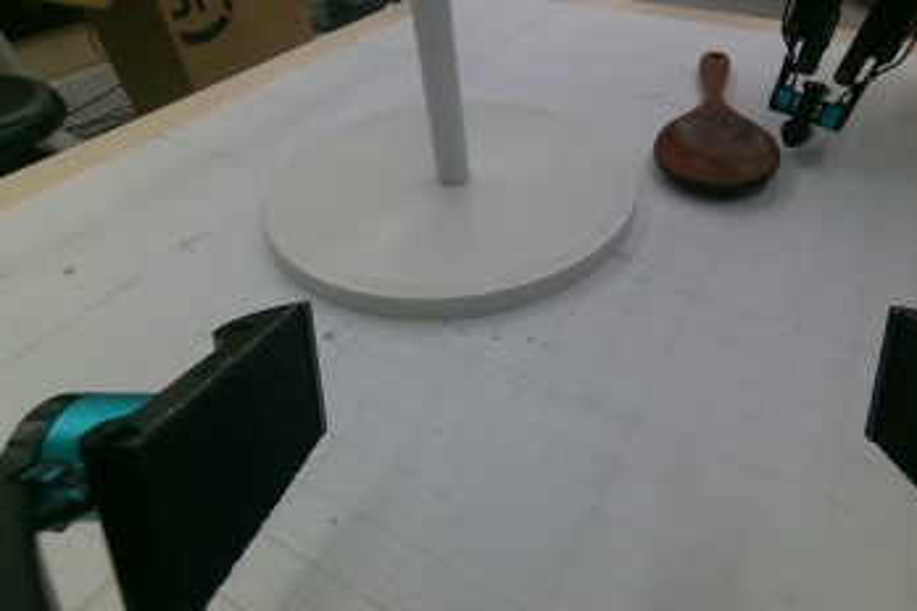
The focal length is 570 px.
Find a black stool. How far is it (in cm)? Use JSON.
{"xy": [22, 111], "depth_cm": 91.6}
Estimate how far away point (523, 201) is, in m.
0.31
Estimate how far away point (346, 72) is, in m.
0.48
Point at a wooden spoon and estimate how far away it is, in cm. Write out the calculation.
Location: (718, 156)
Edges: (657, 162), (739, 115)
Size in the image = sqrt((739 - 657)^2 + (162 - 115)^2) = 95 px
Physical size: about 5.6 cm
Depth = focal length * physical size / size in the image = 570 * 5.6 / 95 = 33.6 cm
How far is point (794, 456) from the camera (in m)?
0.20
